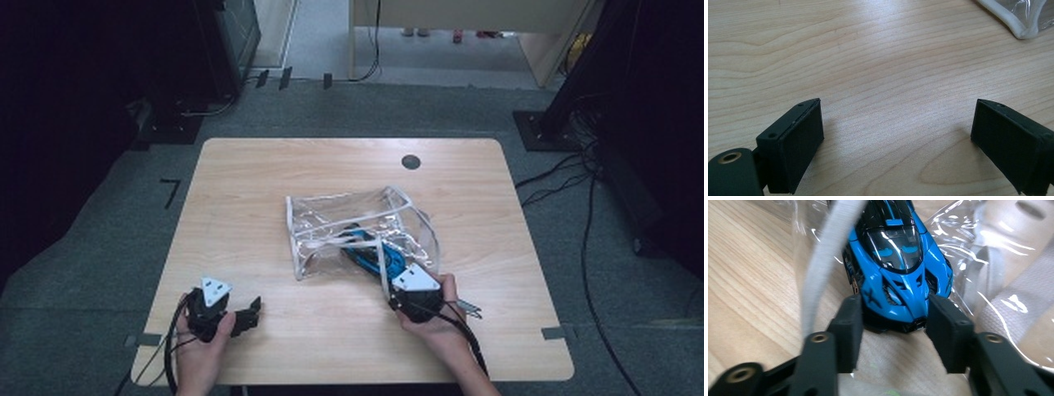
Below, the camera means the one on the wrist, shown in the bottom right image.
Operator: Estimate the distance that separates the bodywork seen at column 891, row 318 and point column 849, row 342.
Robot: 32 millimetres
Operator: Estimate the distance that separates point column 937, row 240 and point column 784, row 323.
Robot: 162 millimetres
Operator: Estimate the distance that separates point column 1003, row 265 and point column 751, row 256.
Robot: 234 millimetres
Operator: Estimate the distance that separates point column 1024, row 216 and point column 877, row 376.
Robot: 323 millimetres
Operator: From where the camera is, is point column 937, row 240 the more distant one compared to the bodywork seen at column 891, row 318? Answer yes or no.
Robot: yes
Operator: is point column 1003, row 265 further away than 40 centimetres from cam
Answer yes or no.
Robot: no
